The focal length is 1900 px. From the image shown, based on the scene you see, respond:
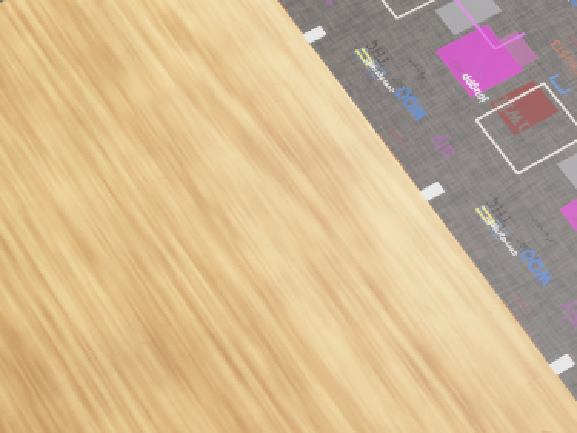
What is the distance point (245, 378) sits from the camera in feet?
3.896

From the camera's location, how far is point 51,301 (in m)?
1.215

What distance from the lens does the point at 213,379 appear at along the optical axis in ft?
3.895

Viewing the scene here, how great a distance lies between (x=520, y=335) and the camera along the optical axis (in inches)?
47.26
